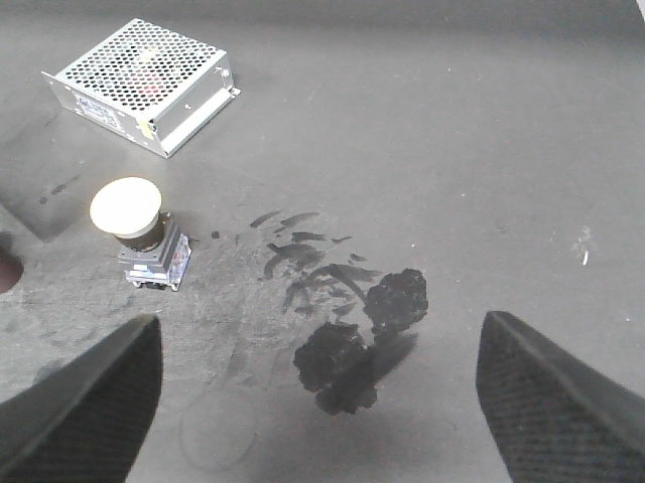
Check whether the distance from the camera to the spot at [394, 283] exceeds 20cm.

Yes

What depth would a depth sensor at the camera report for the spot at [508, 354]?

Maybe 10cm.

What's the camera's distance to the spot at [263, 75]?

47cm.

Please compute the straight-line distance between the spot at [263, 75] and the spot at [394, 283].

25cm or so.

